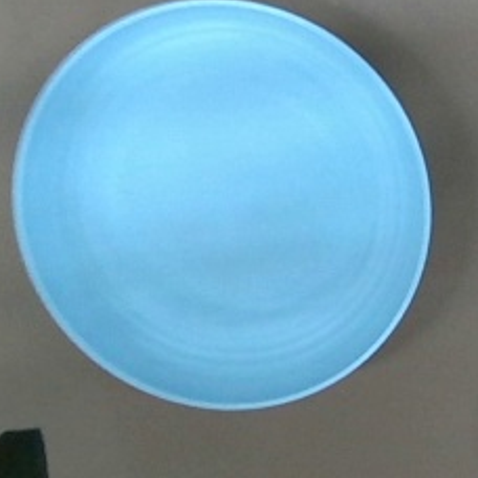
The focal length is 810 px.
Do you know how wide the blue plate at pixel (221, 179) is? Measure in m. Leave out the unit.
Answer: 0.198
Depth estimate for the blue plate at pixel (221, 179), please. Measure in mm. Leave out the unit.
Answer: 403
